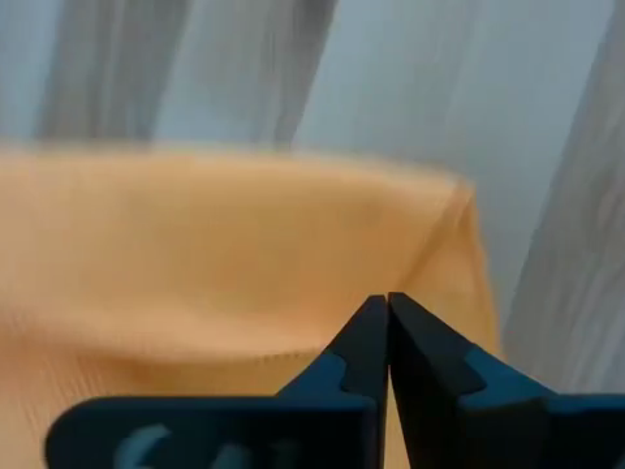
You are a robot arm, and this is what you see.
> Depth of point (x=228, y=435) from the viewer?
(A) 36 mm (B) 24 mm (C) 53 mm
(A)
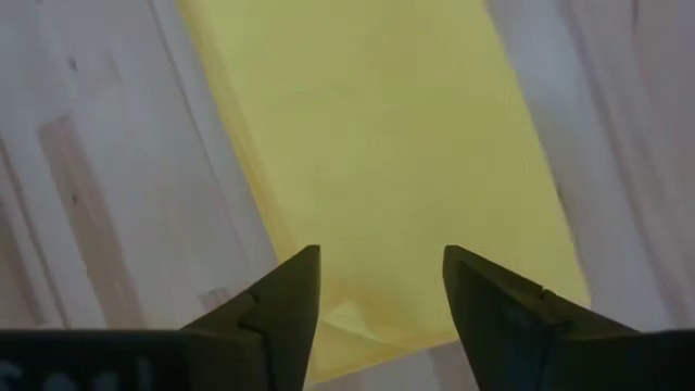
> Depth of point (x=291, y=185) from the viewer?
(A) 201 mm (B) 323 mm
(A)
